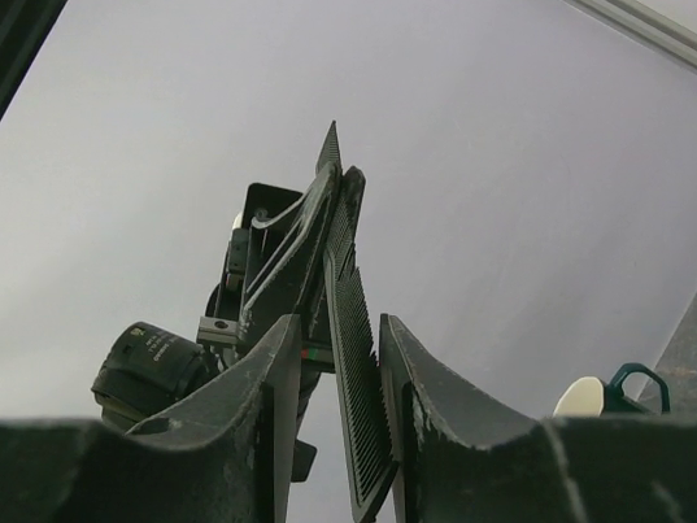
The estimated depth of the toothed black plastic comb at (353, 332) from the camera is 150 mm.
A string stretched from the toothed black plastic comb at (353, 332) to the spot at pixel (599, 396) would measure 453 mm.
The spot at pixel (436, 252) has a depth from the camera of 705 mm.
Taking depth into account, the spot at pixel (330, 73) and the spot at pixel (273, 117) are 100 mm apart.
The spot at pixel (273, 117) is at a depth of 700 mm.
From the viewpoint of this photo, the spot at pixel (88, 508) is 34 mm away.
